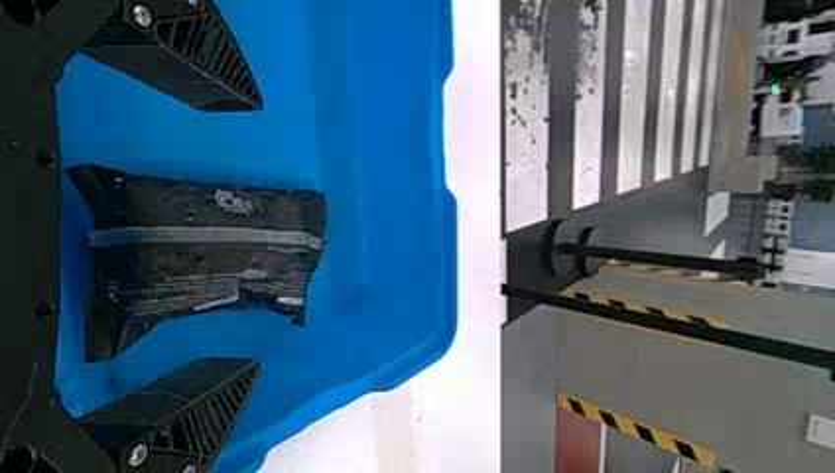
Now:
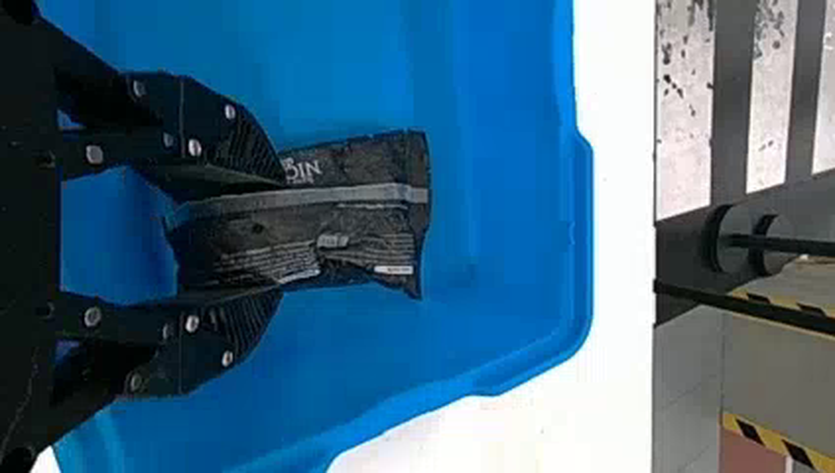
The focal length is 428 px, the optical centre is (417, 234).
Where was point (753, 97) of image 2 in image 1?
[576, 131]
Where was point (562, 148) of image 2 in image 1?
[435, 200]
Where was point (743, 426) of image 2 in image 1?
[572, 403]
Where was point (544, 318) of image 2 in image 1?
[422, 327]
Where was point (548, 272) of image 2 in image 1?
[425, 292]
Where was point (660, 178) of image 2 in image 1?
[509, 196]
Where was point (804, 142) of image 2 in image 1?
[611, 169]
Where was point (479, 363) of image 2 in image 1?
[375, 367]
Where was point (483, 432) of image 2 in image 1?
[372, 426]
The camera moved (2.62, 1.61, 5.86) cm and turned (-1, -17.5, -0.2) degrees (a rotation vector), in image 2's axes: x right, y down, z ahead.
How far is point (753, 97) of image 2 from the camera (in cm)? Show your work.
In image 1: (576, 131)
Lens distortion: small
With the camera's turn undone = (576, 131) rotated by (1, 17.5, 0.2) degrees = (752, 104)
Disparity in y = 104 − 97 = 7 px, too small to triangulate
Depth ≈ 194.3 cm
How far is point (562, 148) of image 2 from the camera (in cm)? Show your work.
In image 1: (435, 200)
Lens distortion: small
With the camera's turn undone = (435, 200) rotated by (1, 17.5, 0.2) degrees = (572, 190)
Disparity in y = 190 − 148 = 42 px
Pixels from centre = 190 − 234 = -44 px
Depth = (focal length × move down − pixels from centre × move ahead) / disparity = (428 × 1.61 − (-44) × 5.86) / 42 = (689.08 − (-257.84)) / 42 = 946.92 / 42 = 22.5 cm
